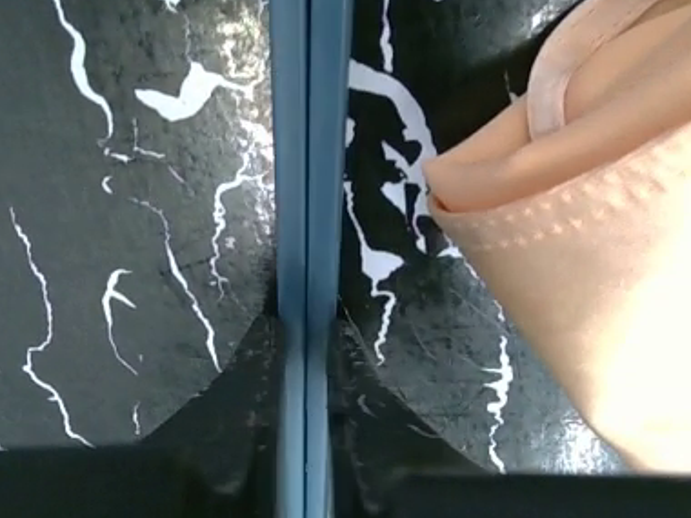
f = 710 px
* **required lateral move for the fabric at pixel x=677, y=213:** Right.
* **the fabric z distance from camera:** 9 centimetres.
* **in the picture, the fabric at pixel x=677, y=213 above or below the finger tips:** Above.
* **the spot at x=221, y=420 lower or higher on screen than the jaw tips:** Lower.
